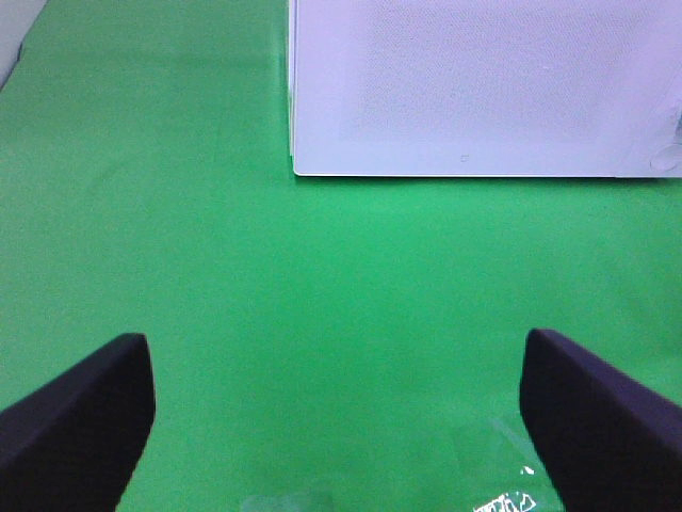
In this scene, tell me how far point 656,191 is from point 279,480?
482 mm

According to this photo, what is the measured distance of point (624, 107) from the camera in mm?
508

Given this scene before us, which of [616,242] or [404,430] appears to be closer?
[404,430]

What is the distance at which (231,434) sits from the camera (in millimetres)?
369

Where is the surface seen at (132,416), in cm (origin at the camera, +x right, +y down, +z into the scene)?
(-4.3, 3.8, 10.9)

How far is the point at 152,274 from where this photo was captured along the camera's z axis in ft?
1.52

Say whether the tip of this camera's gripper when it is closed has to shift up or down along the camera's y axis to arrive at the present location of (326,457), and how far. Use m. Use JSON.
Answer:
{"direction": "down", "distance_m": 0.121}

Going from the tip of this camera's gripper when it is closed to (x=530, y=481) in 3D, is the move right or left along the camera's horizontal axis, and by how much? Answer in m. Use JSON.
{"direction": "right", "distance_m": 0.128}

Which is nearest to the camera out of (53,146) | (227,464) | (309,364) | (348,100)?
(227,464)

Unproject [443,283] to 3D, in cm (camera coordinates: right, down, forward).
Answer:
(9.4, 4.5, 47.0)

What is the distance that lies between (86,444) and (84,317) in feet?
1.24

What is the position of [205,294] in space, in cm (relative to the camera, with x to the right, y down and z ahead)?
(-11.4, 5.3, 45.0)

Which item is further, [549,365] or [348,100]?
[348,100]

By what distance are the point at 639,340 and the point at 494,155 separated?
0.711 feet

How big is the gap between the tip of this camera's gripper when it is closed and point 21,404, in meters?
0.06

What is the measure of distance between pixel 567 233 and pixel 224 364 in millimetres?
347

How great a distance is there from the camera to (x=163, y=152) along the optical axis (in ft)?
1.89

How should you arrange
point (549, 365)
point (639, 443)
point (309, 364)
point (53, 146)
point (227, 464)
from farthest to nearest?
point (53, 146)
point (309, 364)
point (227, 464)
point (549, 365)
point (639, 443)

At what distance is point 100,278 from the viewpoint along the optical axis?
0.46 metres

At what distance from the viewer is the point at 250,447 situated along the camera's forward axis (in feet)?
1.19

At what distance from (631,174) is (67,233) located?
57.6 centimetres

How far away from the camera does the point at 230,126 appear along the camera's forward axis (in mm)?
612

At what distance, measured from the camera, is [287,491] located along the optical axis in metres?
0.34

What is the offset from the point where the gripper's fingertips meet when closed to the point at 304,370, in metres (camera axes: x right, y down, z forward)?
(-0.027, 0.074, 0.285)

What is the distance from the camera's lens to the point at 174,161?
0.57 metres

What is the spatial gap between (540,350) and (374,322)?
0.33m

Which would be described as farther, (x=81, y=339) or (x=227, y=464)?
(x=81, y=339)
